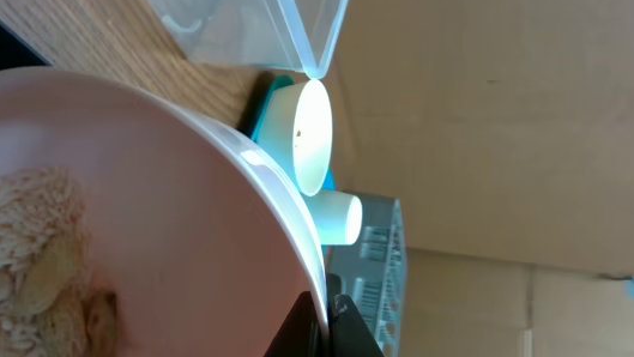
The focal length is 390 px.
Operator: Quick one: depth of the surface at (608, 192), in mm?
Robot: approximately 753 mm
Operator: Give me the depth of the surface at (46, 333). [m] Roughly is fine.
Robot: approximately 0.12 m
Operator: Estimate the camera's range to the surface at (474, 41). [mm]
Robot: approximately 535 mm
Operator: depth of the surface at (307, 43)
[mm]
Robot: approximately 222 mm
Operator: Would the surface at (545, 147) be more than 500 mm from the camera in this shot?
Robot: yes
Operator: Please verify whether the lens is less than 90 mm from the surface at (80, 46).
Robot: no
